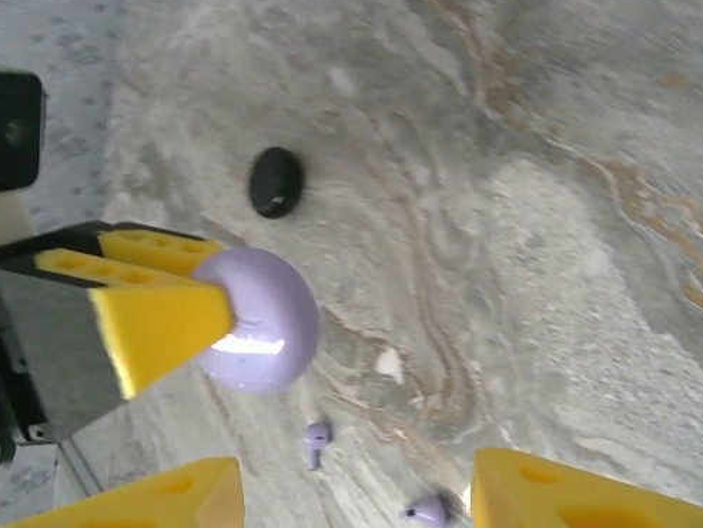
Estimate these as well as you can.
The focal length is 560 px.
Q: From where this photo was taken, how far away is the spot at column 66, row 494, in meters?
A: About 0.742m
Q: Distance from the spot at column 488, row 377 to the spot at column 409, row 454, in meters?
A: About 0.068m
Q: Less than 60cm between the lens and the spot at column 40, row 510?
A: No
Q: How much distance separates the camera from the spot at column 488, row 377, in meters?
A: About 0.264m
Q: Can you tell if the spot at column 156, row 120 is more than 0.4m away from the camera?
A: Yes
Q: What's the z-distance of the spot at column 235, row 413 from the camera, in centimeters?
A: About 43.0cm
